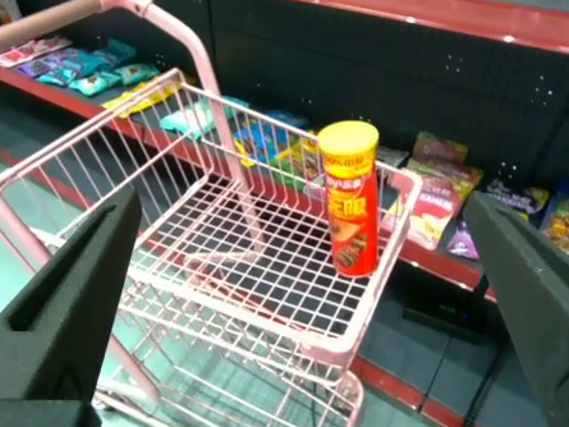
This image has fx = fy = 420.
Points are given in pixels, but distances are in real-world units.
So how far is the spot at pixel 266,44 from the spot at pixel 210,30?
About 0.178 m.
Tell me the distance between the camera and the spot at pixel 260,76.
Maybe 1.112 m.
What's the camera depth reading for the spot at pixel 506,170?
I'd estimate 0.907 m.
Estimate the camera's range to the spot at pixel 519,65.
0.786 m from the camera.
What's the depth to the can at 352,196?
Its depth is about 0.496 m.
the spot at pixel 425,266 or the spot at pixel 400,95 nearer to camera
Pretty sure it's the spot at pixel 425,266.
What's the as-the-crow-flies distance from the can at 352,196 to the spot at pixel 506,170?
I get 0.577 m.
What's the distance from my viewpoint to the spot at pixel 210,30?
Looks like 1.115 m.
